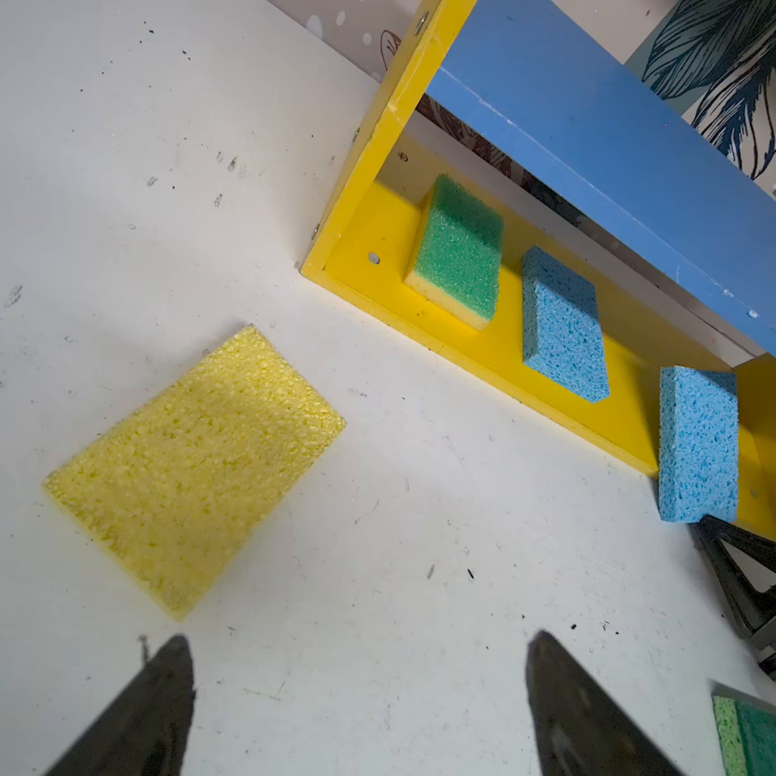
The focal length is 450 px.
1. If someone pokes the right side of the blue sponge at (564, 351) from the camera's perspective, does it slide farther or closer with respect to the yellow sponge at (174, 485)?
Closer
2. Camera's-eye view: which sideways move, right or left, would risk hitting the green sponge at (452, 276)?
Right
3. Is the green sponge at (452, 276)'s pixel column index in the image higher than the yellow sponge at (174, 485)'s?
Yes
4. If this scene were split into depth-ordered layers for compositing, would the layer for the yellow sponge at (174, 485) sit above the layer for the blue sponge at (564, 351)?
Yes
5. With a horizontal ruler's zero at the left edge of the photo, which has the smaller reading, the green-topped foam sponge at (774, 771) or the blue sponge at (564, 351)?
The blue sponge
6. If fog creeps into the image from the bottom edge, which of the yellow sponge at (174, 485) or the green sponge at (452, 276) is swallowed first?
The yellow sponge
